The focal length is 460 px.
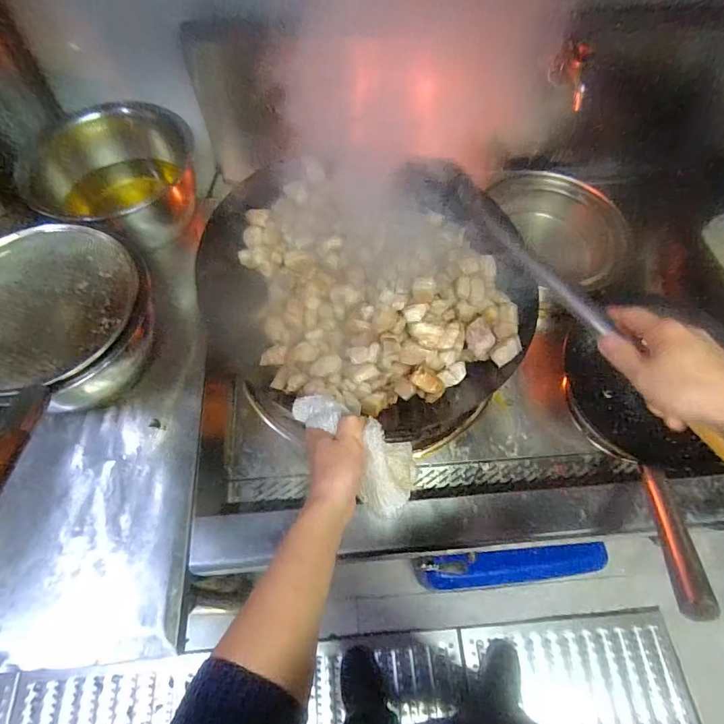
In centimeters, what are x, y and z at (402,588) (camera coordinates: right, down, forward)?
(11.4, 63.4, 127.3)

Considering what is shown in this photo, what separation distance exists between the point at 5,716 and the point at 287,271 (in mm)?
1343

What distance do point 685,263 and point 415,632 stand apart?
3.595 ft

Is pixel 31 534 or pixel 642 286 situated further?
pixel 642 286

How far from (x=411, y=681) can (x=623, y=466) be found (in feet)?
2.81

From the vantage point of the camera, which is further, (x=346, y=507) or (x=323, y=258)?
(x=323, y=258)

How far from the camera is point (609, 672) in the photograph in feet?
3.95

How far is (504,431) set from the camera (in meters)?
0.74

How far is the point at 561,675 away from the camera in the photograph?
1219mm

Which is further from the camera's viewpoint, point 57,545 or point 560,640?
point 560,640

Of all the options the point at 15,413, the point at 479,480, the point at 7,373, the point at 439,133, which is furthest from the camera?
the point at 439,133

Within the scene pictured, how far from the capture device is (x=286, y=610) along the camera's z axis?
379 mm

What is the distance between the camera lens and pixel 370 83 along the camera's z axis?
92.5 cm

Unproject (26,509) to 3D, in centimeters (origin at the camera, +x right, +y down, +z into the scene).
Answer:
(-47.2, 20.8, 64.0)

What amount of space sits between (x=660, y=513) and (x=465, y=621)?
900 millimetres

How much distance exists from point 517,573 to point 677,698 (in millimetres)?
687

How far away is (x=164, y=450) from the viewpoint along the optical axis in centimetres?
68.7

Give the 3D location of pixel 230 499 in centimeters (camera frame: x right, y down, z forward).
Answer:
(-19.7, 20.6, 67.9)

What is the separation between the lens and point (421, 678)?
3.892 ft

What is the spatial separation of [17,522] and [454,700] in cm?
109.5

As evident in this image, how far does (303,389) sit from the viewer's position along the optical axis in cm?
58.7

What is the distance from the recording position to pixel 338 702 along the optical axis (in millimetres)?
1163

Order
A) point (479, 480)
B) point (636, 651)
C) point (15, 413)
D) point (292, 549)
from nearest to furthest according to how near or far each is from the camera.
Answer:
point (292, 549) < point (15, 413) < point (479, 480) < point (636, 651)
